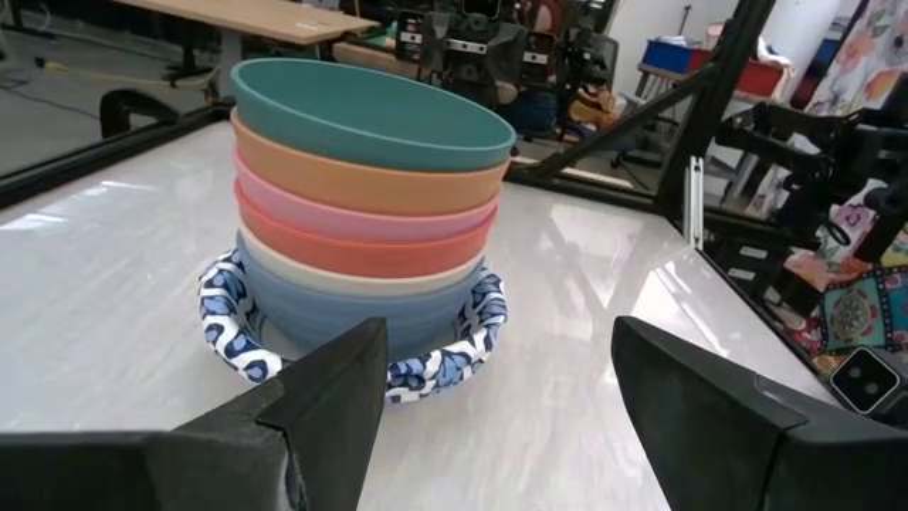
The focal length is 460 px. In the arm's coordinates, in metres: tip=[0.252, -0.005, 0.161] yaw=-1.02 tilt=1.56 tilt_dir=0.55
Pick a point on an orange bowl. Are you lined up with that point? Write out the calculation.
Orange bowl: pixel (338, 183)
Spot straight below the gripper: below the picture
Offset right in the picture: about -0.064 m
Offset up in the picture: about 0.094 m
Picture right, in the arm's axes = (cos(yaw), sin(yaw)) = (cos(-1.02), sin(-1.02)) = (0.523, -0.852)
Picture up, in the arm's axes = (-sin(yaw), cos(yaw)) = (0.852, 0.523)
Move = offset right * picture right + offset up * picture up = -0.064 * (0.523, -0.852) + 0.094 * (0.852, 0.523) = (0.047, 0.104) m
Goal = tip + move = (0.252, -0.005) + (0.047, 0.104) = (0.299, 0.099) m
Length of the move = sqrt(0.047^2 + 0.104^2) = 0.114 m
Lined up (within 0.02 m)? 0.114 >= 0.02, so no
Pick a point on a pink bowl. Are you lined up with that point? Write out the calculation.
Pink bowl: pixel (319, 219)
Spot straight below the gripper: below the picture
Offset right in the picture: about -0.070 m
Offset up in the picture: about 0.097 m
Picture right, in the arm's axes = (cos(yaw), sin(yaw)) = (cos(-1.02), sin(-1.02)) = (0.523, -0.852)
Picture up, in the arm's axes = (-sin(yaw), cos(yaw)) = (0.852, 0.523)
Move = offset right * picture right + offset up * picture up = -0.070 * (0.523, -0.852) + 0.097 * (0.852, 0.523) = (0.046, 0.110) m
Goal = tip + move = (0.252, -0.005) + (0.046, 0.110) = (0.298, 0.105) m
Length of the move = sqrt(0.046^2 + 0.110^2) = 0.119 m
Lined up (within 0.02 m)? 0.119 >= 0.02, so no
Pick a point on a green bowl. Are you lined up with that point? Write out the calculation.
Green bowl: pixel (345, 112)
Spot straight below the gripper: below the picture
Offset right in the picture: about -0.088 m
Offset up in the picture: about 0.202 m
Picture right, in the arm's axes = (cos(yaw), sin(yaw)) = (cos(-1.02), sin(-1.02)) = (0.523, -0.852)
Picture up, in the arm's axes = (-sin(yaw), cos(yaw)) = (0.852, 0.523)
Move = offset right * picture right + offset up * picture up = -0.088 * (0.523, -0.852) + 0.202 * (0.852, 0.523) = (0.126, 0.181) m
Goal = tip + move = (0.252, -0.005) + (0.126, 0.181) = (0.378, 0.176) m
Length of the move = sqrt(0.126^2 + 0.181^2) = 0.221 m
Lined up (within 0.02 m)? 0.221 >= 0.02, so no
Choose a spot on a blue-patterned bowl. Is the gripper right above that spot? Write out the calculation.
Blue-patterned bowl: pixel (433, 371)
Spot straight below the gripper: below the picture
Offset right in the picture: about -0.005 m
Offset up in the picture: about 0.101 m
Picture right, in the arm's axes = (cos(yaw), sin(yaw)) = (cos(-1.02), sin(-1.02)) = (0.523, -0.852)
Picture up, in the arm's axes = (-sin(yaw), cos(yaw)) = (0.852, 0.523)
Move = offset right * picture right + offset up * picture up = -0.005 * (0.523, -0.852) + 0.101 * (0.852, 0.523) = (0.083, 0.057) m
Goal = tip + move = (0.252, -0.005) + (0.083, 0.057) = (0.335, 0.052) m
Length of the move = sqrt(0.083^2 + 0.057^2) = 0.101 m
Lined up (within 0.02 m)? 0.101 >= 0.02, so no
